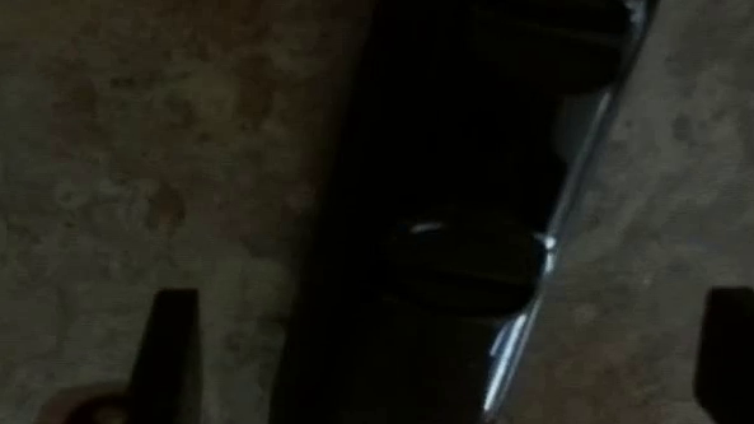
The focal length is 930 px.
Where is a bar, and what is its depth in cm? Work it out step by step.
Position in the image: (467, 130)
Edges: (364, 54), (597, 143)
Size in the image = √((597 − 364)² + (143 − 54)²) = 249 px
Real size ≈ 4.4 cm
Distance = focal length × real size / size in the image = 930 × 4.4 / 249 = 16.4 cm
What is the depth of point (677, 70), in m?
0.188
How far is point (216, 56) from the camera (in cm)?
17.2
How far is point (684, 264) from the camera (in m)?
0.210
